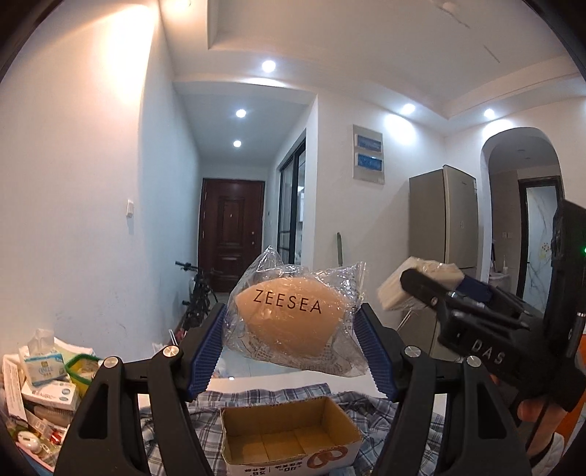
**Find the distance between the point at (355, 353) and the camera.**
~3.8 inches.

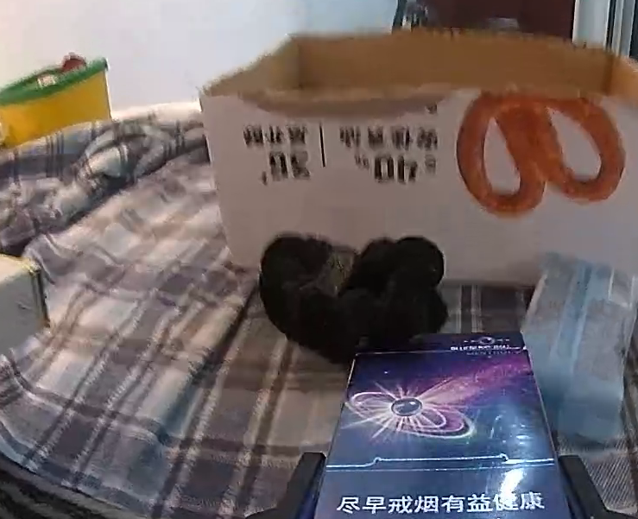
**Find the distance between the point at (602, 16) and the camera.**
~104.7 inches.

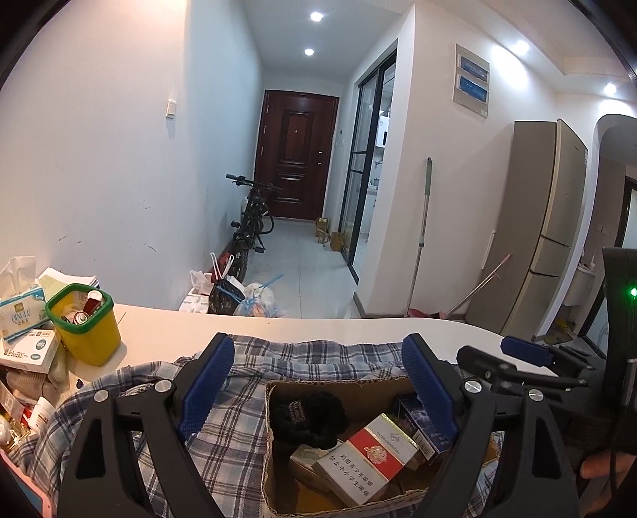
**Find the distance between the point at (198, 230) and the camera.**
~63.0 inches.

